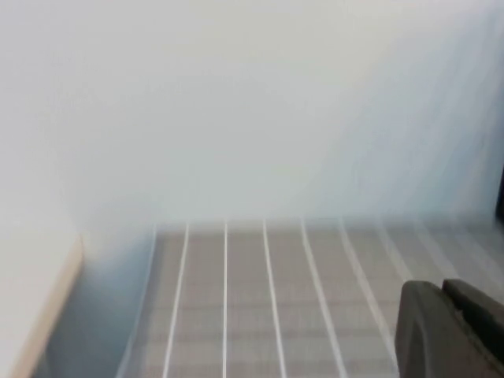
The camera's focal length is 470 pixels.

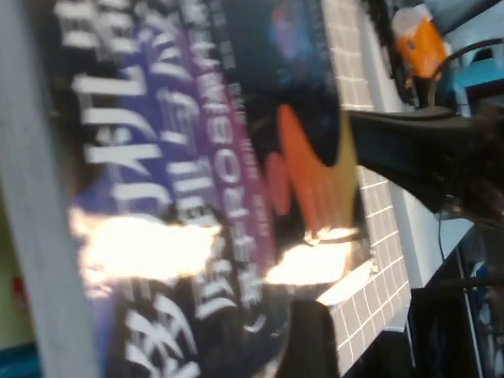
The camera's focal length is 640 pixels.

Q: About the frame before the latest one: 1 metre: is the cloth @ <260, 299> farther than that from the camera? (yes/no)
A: no
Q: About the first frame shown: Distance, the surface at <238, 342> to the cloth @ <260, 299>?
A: Looks like 0.065 metres.
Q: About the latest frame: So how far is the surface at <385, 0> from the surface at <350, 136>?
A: Somewhere around 0.878 metres.
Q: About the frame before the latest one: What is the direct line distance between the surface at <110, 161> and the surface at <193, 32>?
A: Estimated: 0.189 metres.
